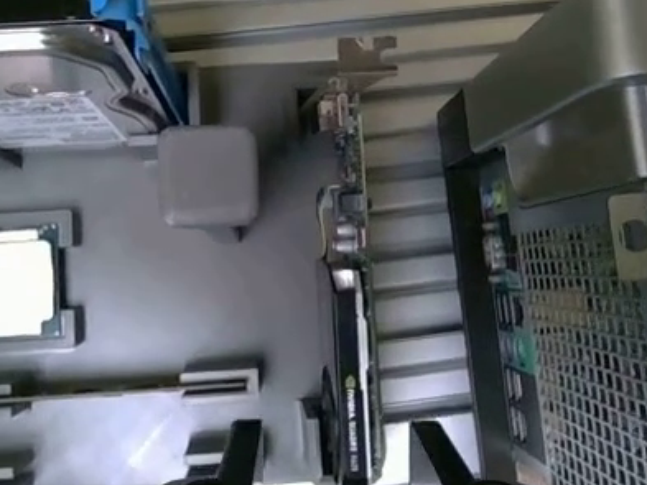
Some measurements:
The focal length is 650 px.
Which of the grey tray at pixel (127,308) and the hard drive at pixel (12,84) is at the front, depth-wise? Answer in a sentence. That's the hard drive.
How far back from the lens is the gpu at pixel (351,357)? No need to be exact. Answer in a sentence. It's 0.24 m away.
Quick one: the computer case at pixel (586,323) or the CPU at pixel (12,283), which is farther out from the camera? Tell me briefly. the CPU
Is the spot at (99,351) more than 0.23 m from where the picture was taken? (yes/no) yes
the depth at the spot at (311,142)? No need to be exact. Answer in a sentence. It's roughly 0.33 m from the lens.
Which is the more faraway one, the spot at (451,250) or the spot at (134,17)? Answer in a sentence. My answer is the spot at (451,250).
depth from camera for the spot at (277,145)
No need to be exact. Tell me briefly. Roughly 0.32 m.
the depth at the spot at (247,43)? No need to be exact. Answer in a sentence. I'd estimate 0.33 m.
